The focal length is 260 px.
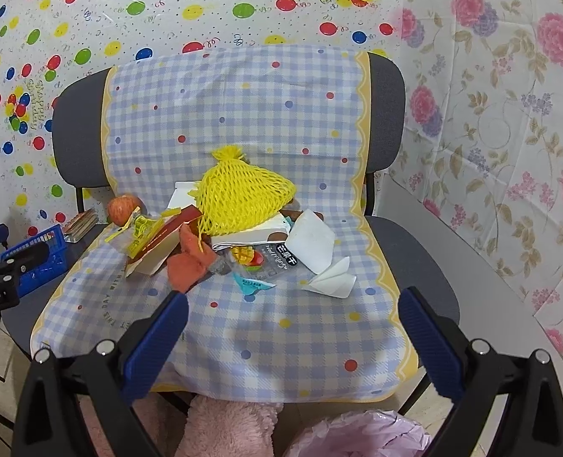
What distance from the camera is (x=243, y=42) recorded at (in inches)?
19.97

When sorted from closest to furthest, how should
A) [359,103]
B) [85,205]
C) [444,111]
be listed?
1. [359,103]
2. [444,111]
3. [85,205]

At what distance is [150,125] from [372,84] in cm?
45.7

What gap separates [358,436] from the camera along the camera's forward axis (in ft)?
1.209

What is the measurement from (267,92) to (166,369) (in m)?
0.486

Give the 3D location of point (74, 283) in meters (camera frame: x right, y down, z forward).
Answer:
(-0.367, 0.100, 0.345)

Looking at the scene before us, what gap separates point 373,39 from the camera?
0.558 meters

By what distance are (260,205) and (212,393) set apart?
27.7cm

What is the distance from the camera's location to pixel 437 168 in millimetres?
588

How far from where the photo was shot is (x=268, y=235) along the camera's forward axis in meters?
0.385

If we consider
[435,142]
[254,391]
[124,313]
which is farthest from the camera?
[435,142]

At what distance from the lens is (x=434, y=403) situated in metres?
0.548

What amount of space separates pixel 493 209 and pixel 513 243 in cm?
9.1

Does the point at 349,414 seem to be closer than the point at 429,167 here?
Yes

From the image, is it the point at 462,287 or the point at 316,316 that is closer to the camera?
the point at 316,316

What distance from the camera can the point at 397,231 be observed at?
476mm

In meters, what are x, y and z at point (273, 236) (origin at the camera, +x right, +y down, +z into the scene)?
(-0.012, 0.012, 0.383)

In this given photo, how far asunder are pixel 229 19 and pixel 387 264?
63.4cm

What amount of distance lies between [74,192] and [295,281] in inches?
28.04

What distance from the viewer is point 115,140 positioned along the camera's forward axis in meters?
0.458

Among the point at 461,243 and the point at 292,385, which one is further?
the point at 461,243

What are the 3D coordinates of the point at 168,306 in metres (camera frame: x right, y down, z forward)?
(-0.045, 0.031, 0.094)

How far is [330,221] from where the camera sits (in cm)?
52.0
